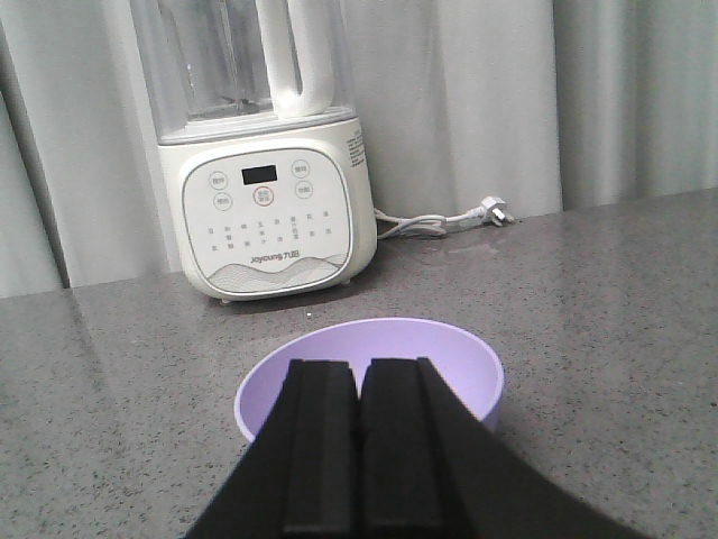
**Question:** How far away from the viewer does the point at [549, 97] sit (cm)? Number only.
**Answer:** 67.5

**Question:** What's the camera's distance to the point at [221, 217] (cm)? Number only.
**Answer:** 49.5

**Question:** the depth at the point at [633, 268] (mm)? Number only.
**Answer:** 506

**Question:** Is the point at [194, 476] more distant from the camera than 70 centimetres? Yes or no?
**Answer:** no

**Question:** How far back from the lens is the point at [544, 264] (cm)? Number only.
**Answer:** 54.8

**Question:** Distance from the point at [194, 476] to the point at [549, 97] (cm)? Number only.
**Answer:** 57.7

